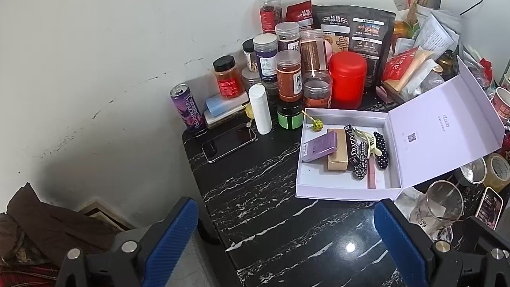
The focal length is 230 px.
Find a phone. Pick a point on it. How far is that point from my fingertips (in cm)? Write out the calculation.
Where the fingertips would meet: pixel (283, 193), depth: about 13.1 cm
Phone: pixel (234, 139), depth: about 59.8 cm
Ahead = object depth - fingertip depth = 59.8 - 13.1 = 46.7 cm
Right of the fingertips: about -13.2 cm
Down from the fingertips: about -2.3 cm
Distance = sqrt(ahead^2 + right^2 + down^2) = sqrt(46.7^2 + (-13.2)^2 + (-2.3)^2) = 48.6 cm
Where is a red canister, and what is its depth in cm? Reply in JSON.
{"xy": [346, 66], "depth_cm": 53.0}
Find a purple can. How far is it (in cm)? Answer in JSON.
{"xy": [182, 97], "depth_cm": 53.7}
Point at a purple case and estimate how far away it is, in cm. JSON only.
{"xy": [322, 145], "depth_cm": 49.8}
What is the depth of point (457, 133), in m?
0.351
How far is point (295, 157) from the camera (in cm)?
54.9
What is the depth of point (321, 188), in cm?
43.0
